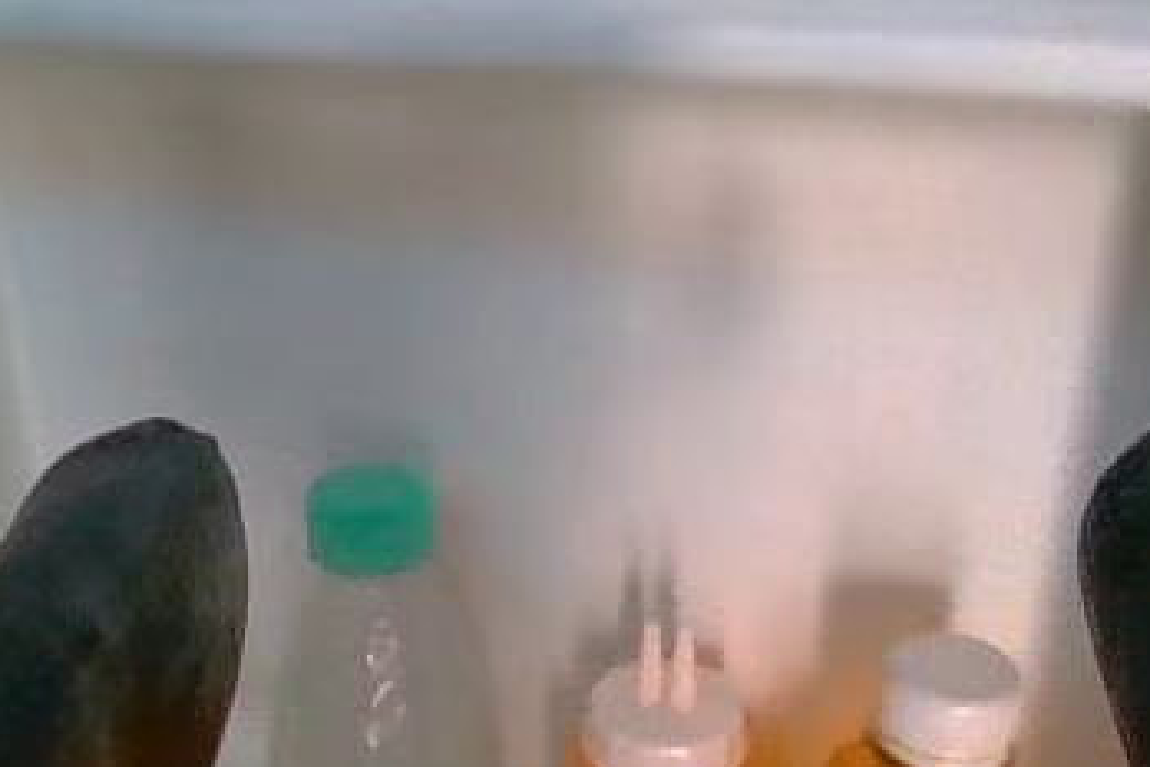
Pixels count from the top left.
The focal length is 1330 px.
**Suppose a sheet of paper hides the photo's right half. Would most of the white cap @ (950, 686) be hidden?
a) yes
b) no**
a)

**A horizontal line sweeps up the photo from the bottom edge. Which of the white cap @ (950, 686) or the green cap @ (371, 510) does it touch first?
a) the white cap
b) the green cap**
a)

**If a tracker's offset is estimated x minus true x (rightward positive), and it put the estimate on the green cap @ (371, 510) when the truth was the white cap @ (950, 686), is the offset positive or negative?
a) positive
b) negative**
b)

